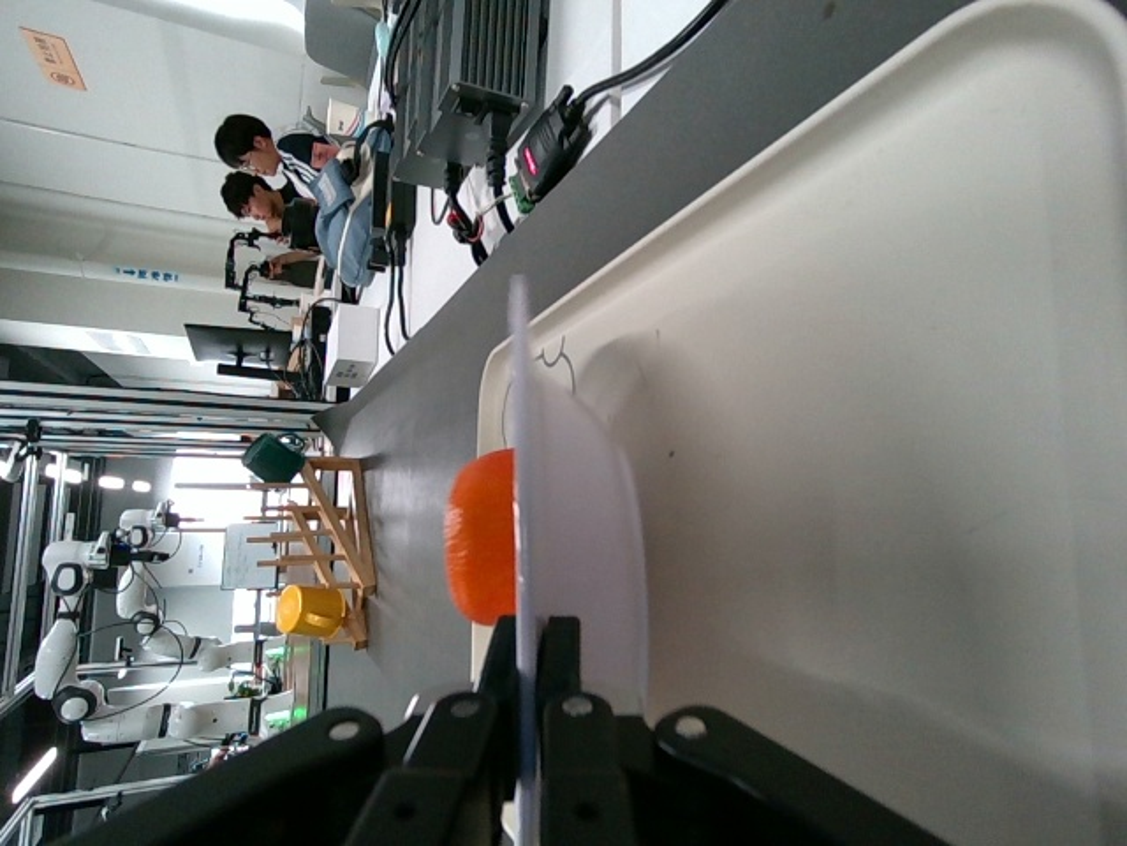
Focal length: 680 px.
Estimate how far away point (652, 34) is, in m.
0.31
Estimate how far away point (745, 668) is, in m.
0.21
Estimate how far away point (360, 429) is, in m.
1.14
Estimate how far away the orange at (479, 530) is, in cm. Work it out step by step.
Real span ≈ 5.4 cm
Edge pixels: (478, 459), (481, 623)
Span in pixels = √((481 − 478)² + (623 − 459)²) = 164 px
Depth = focal length × real span ÷ span in pixels = 680 × 5.4 ÷ 164 = 22.4 cm
